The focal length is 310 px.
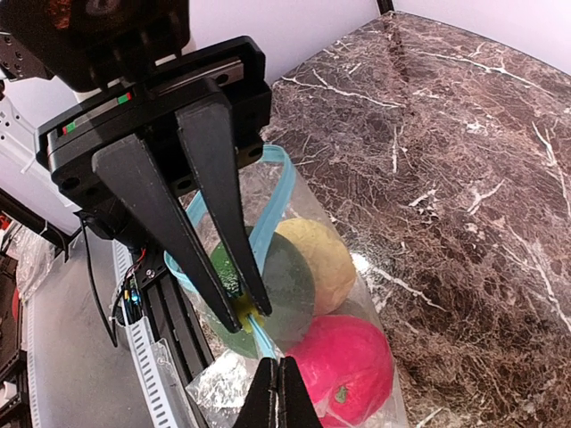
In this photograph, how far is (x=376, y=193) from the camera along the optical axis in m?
0.369

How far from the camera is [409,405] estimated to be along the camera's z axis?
0.230 m

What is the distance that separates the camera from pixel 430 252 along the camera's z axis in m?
0.300

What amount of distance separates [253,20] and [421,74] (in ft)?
1.156

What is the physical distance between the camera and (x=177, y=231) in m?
0.096

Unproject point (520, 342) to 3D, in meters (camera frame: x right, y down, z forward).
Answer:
(0.233, 0.123, 0.210)

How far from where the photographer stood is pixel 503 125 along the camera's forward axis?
1.091 feet

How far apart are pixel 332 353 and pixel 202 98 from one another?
5.55 inches

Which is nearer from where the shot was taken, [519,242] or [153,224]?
[153,224]

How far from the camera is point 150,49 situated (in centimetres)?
6.4

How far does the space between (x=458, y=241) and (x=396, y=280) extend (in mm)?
82

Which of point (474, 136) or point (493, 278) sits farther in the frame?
point (474, 136)

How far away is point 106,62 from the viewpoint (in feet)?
0.198

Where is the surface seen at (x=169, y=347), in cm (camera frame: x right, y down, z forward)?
(-14.5, 17.9, 36.9)

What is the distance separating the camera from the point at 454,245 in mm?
292

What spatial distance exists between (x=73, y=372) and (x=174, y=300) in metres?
0.272

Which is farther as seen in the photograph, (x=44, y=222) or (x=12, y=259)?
(x=12, y=259)

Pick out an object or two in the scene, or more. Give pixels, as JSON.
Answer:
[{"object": "blue zipper strip", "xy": [267, 223]}]
